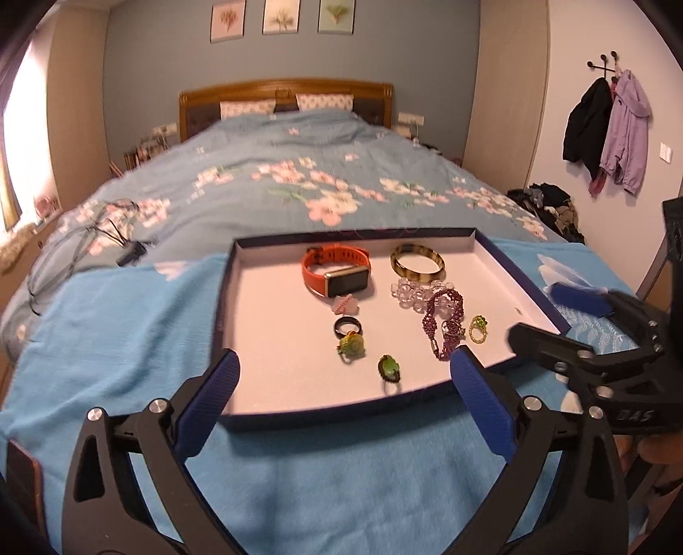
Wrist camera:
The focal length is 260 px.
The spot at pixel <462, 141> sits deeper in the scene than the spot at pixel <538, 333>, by 210.0 cm.
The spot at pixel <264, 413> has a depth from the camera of 11.8 cm.
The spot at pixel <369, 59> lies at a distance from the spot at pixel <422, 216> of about 198.4 cm.
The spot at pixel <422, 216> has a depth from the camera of 55.8 cm.
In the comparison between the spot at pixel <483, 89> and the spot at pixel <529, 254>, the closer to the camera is the spot at pixel <529, 254>.
